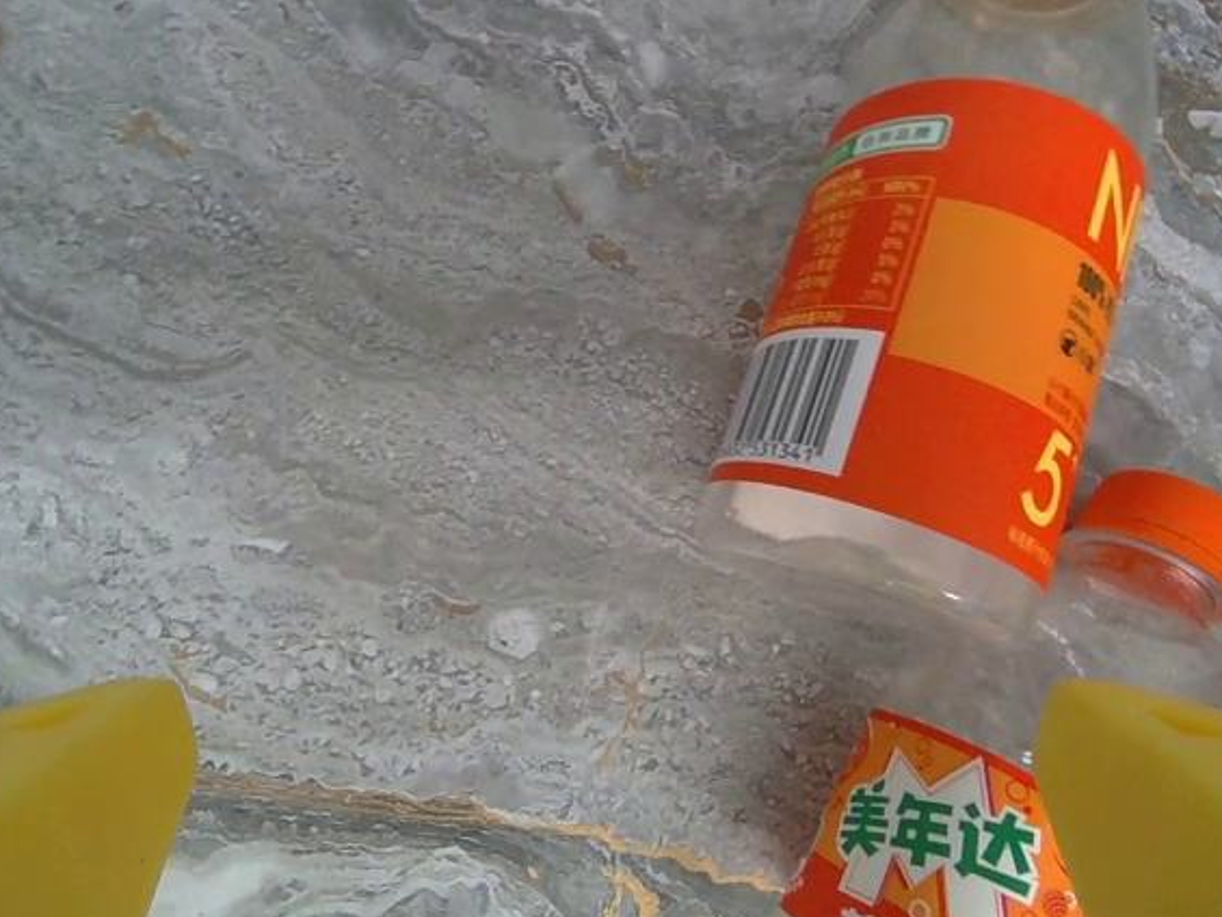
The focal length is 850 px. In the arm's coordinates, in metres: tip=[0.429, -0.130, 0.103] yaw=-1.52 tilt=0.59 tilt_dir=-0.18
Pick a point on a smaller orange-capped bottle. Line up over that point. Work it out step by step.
Smaller orange-capped bottle: at (933, 840)
Where the gripper would land: (553, 629)
Gap right in the image: about 0.060 m
Gap up in the image: about -0.030 m
Image right, in the arm's axes = (cos(yaw), sin(yaw)) = (cos(-1.52), sin(-1.52)) = (0.051, -0.999)
Image up, in the arm's axes = (-sin(yaw), cos(yaw)) = (0.999, 0.051)
Move = gap right * image right + gap up * image up = 0.060 * (0.051, -0.999) + (-0.030) * (0.999, 0.051) = (-0.027, -0.061) m
Goal = tip + move = (0.429, -0.130) + (-0.027, -0.061) = (0.402, -0.191) m
Length of the move = sqrt((-0.027)^2 + (-0.061)^2) = 0.067 m
Lined up already (within 0.02 m)? 0.067 >= 0.02, so no
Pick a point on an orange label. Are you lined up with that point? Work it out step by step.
Orange label: at (924, 377)
Where the gripper would land: (553, 629)
Gap right in the image: about 0.050 m
Gap up in the image: about 0.044 m
Image right, in the arm's axes = (cos(yaw), sin(yaw)) = (cos(-1.52), sin(-1.52)) = (0.051, -0.999)
Image up, in the arm's axes = (-sin(yaw), cos(yaw)) = (0.999, 0.051)
Move = gap right * image right + gap up * image up = 0.050 * (0.051, -0.999) + 0.044 * (0.999, 0.051) = (0.047, -0.048) m
Goal = tip + move = (0.429, -0.130) + (0.047, -0.048) = (0.476, -0.178) m
Length of the move = sqrt(0.047^2 + (-0.048)^2) = 0.067 m
Lined up (within 0.02 m)? 0.067 >= 0.02, so no
